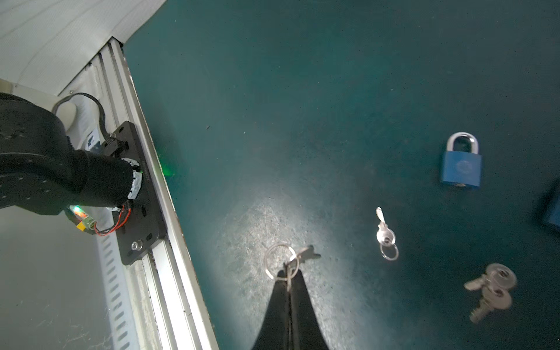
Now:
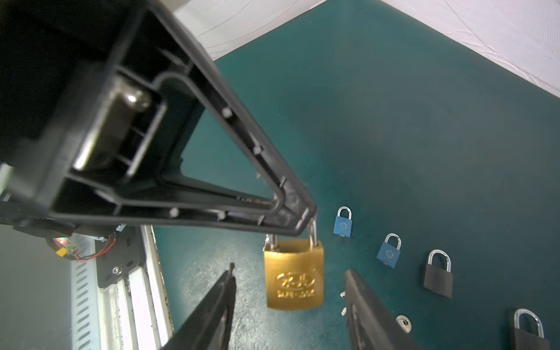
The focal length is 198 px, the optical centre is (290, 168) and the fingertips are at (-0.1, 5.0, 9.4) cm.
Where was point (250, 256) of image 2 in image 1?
[297, 225]
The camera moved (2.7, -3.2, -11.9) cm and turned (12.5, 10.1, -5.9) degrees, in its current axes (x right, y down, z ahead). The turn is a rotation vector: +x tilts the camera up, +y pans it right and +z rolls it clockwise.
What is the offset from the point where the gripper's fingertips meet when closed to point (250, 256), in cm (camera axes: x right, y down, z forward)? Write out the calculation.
Same point in image 1: (297, 225)
Lens distortion: small, but non-square pixels can throw off triangulation
Depth by eye ≈ 29.9 cm
Right of the camera ≈ -6.1 cm
Down from the camera ≈ 12.5 cm
Offset = (right, down, depth) − fingertips = (-6.1, 12.5, 29.9) − (-0.1, 5.0, 9.4) = (-6.0, 7.5, 20.5) cm
Between the fingers? no
